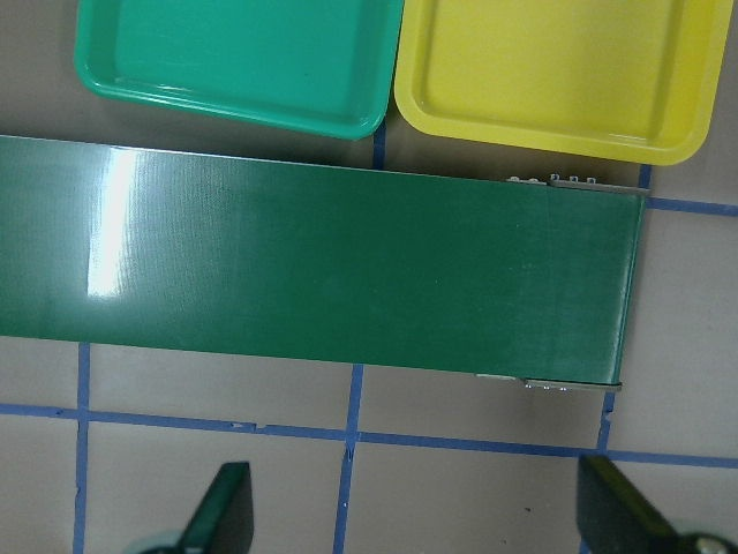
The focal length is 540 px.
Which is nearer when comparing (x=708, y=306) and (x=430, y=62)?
(x=430, y=62)

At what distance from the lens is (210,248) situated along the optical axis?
408 millimetres

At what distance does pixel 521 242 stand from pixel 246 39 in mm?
281

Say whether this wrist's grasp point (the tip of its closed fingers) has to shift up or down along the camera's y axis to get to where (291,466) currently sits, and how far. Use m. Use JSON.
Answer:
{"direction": "down", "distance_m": 0.122}

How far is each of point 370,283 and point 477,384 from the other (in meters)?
0.163

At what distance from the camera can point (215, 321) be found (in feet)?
1.360

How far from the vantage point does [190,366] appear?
0.490 meters

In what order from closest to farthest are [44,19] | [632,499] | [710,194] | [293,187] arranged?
[632,499] < [293,187] < [44,19] < [710,194]

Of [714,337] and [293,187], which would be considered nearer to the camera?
[293,187]

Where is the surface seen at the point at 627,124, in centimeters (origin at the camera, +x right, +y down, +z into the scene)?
(22.3, -13.3, 46.6)

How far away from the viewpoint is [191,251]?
0.408m

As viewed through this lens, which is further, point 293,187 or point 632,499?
point 293,187

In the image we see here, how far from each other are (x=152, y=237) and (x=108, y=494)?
0.887 feet

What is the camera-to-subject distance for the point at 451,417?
50.3 cm

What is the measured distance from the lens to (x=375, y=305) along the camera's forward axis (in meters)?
0.415

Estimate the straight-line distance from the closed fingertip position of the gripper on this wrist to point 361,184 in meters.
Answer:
0.273

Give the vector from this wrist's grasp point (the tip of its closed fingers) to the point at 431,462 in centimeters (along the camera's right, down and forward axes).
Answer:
(4.6, 11.8, 34.9)

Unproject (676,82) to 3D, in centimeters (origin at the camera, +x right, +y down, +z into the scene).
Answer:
(26.0, -16.6, 45.5)

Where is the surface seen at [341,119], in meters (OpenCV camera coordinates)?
(-0.025, -0.134, 0.455)

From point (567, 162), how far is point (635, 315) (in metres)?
0.155

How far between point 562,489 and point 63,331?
18.26 inches

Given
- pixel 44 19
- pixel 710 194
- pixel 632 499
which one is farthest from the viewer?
pixel 710 194

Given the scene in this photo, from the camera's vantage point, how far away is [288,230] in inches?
16.00

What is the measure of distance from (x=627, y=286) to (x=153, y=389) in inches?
16.43

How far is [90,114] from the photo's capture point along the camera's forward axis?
45.4 cm

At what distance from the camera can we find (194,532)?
0.365ft

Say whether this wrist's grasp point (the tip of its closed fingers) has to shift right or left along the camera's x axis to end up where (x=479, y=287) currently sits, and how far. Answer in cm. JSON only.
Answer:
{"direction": "right", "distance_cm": 7.2}
